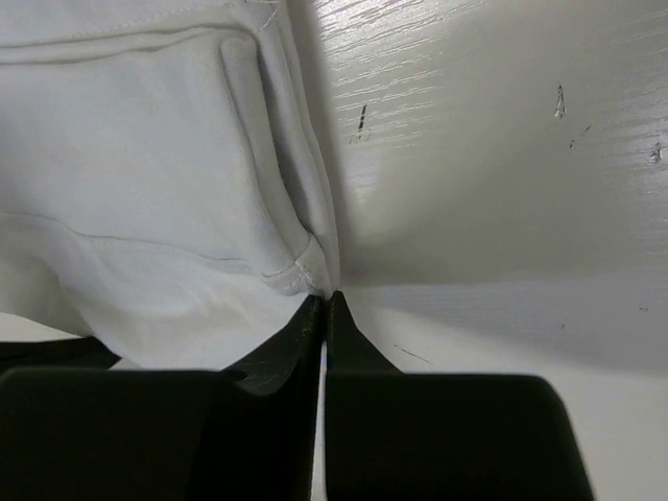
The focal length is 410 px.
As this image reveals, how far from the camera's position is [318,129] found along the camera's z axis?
0.115 metres

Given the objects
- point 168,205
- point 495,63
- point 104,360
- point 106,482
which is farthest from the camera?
point 104,360

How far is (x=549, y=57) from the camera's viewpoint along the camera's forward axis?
3.26 inches

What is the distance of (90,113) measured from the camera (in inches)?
5.58

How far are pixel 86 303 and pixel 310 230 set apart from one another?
166mm

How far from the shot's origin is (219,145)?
0.125 metres

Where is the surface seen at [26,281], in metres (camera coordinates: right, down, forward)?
(-0.183, 0.019, 0.234)

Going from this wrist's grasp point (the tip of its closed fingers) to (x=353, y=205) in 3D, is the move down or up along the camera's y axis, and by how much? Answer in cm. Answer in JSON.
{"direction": "up", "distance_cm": 3.2}

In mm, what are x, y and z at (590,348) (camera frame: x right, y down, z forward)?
(76, 31, 126)

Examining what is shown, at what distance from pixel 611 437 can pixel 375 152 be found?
5.34 inches

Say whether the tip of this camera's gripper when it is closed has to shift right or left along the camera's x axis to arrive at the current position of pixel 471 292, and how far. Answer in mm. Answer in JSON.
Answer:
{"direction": "right", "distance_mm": 47}

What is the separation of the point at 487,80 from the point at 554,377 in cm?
10.4

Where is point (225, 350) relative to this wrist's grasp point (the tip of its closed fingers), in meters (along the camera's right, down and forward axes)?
(-0.051, 0.031, 0.050)

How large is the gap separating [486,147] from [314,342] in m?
0.063

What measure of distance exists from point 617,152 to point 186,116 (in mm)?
116

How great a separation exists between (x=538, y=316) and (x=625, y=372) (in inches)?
1.29

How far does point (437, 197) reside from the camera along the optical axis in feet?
0.372

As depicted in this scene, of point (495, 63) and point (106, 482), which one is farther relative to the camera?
point (495, 63)

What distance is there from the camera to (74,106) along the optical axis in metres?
0.143

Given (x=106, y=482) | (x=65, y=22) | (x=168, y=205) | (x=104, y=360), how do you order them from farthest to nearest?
(x=104, y=360) → (x=168, y=205) → (x=65, y=22) → (x=106, y=482)

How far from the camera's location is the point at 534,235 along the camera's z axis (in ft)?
0.358

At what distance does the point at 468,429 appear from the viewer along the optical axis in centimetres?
3.1

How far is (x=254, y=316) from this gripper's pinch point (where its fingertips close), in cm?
4.1

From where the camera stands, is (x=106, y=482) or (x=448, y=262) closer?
(x=106, y=482)

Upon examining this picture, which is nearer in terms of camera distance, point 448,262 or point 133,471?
point 133,471

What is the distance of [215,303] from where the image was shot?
0.180 meters

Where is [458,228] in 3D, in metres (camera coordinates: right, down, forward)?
(0.033, -0.006, 0.117)
